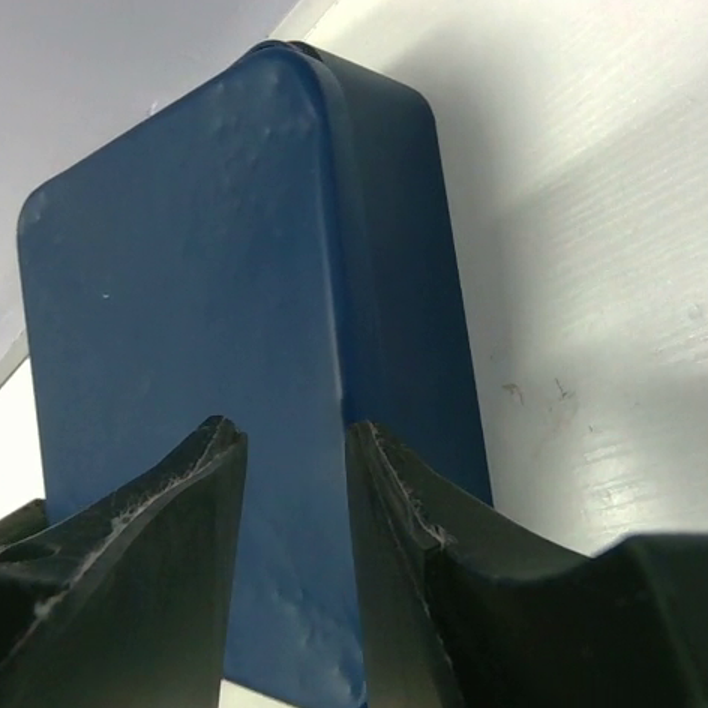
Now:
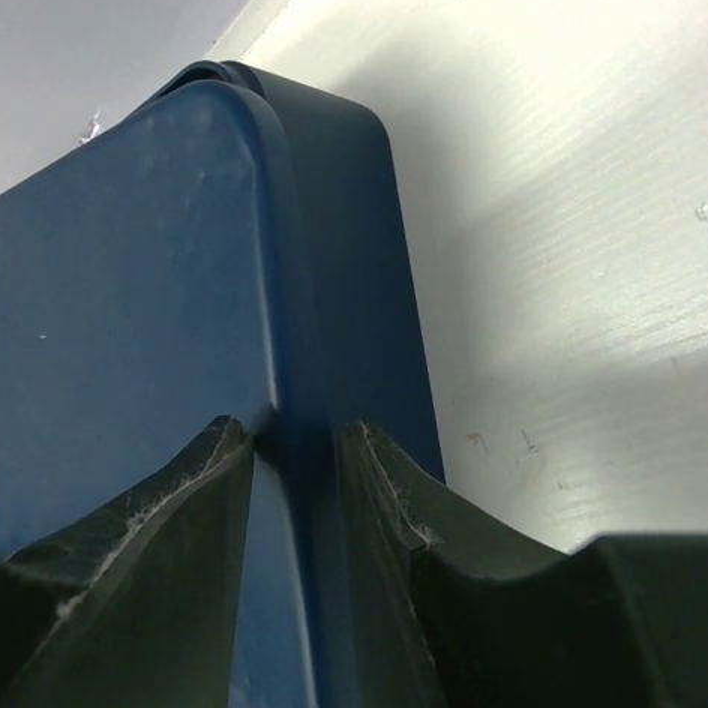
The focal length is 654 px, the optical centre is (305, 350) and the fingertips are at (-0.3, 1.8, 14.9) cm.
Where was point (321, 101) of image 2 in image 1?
[375, 80]
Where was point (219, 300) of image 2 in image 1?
[281, 251]
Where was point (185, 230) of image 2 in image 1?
[250, 183]
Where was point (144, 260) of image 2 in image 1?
[211, 218]
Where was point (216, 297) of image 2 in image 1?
[278, 248]
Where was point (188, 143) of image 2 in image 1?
[255, 103]
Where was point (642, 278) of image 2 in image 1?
[670, 270]
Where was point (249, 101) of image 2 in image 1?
[313, 64]
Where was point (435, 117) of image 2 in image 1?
[477, 99]
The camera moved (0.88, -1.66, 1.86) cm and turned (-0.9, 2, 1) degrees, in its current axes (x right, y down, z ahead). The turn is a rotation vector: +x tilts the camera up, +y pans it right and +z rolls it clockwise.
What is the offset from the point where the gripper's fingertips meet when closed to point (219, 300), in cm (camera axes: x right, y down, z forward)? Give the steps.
Match in image 1: (281, 251)
Lens distortion: small
Corrected for the turn = (281, 251) rotated by (0.9, -2, -1) degrees = (256, 241)
Disparity in y = 241 - 300 = -59 px
Pixels from centre = 241 - 350 = -109 px
Depth = (focal length * move down - pixels from centre * move ahead) / disparity = (654 * (-1.66) - (-109) * 1.86) / (-59) = (-1085.64 - (-202.74)) / (-59) = -882.9 / (-59) = 15.0 cm
Right of the camera = (x - centre x) * depth / focal length = (219 - 305) * 15.0 / 654 = -2.0 cm
Down from the camera = (y - centre y) * depth / focal length = (300 - 350) * 15.0 / 654 = -1.1 cm
From the fingertips = (right, down, depth) - fingertips = (-2.0, -1.1, 15.0) - (-0.3, 1.8, 14.9) = (-1.7, -2.9, 0.1) cm
Between the fingers? no
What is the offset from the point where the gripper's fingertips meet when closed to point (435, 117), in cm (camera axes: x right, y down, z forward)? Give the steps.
Match in image 1: (477, 99)
Lens distortion: small
Corrected for the turn = (477, 99) rotated by (0.9, -2, -1) degrees = (449, 87)
Disparity in y = 87 - 117 = -30 px
Pixels from centre = 87 - 350 = -263 px
Depth = (focal length * move down - pixels from centre * move ahead) / disparity = (654 * (-1.66) - (-263) * 1.86) / (-30) = (-1085.64 - (-489.18)) / (-30) = -596.46 / (-30) = 19.9 cm
Right of the camera = (x - centre x) * depth / focal length = (435 - 305) * 19.9 / 654 = 4.0 cm
Down from the camera = (y - centre y) * depth / focal length = (117 - 350) * 19.9 / 654 = -7.1 cm
From the fingertips = (right, down, depth) - fingertips = (4.0, -7.1, 19.9) - (-0.3, 1.8, 14.9) = (4.3, -8.9, 5.0) cm
Between the fingers? no
